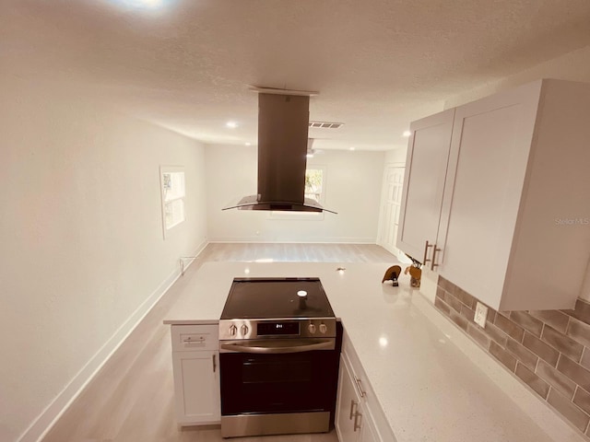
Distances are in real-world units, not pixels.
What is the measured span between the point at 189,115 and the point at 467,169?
2.59 m

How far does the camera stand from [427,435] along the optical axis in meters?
0.99

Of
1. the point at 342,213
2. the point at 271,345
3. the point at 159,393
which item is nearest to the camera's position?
the point at 271,345

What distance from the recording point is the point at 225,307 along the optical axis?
69.9 inches

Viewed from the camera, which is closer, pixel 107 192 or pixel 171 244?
pixel 107 192

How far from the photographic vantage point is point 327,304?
1880mm

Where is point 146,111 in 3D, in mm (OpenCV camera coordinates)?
(-1491, -1094, 2619)

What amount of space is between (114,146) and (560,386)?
11.6 feet

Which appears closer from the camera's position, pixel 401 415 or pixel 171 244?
pixel 401 415

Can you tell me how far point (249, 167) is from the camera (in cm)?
625

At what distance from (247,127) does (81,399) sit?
3114 millimetres

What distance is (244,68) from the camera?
1.37 metres

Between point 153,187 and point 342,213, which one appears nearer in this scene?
point 153,187

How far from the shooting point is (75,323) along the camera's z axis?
6.86ft

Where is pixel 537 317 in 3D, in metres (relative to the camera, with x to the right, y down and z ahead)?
(1.03, 0.41, 1.11)

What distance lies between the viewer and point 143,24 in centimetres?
93

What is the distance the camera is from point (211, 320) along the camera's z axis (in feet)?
5.34

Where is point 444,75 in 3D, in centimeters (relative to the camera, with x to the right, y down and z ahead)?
(78, -76, 136)

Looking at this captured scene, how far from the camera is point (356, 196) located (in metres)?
6.63

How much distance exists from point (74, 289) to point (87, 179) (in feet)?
3.00

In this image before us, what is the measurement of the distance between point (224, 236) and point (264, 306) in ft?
16.2

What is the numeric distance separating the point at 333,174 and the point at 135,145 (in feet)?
14.6

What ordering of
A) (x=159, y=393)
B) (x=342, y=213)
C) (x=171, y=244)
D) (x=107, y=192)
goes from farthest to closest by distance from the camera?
(x=342, y=213) → (x=171, y=244) → (x=107, y=192) → (x=159, y=393)
